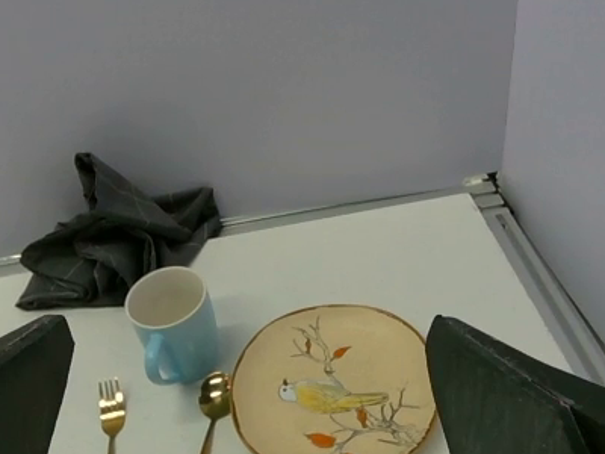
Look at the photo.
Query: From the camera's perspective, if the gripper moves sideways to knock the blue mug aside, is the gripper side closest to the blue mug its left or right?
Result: Left
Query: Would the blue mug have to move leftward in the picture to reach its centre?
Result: No
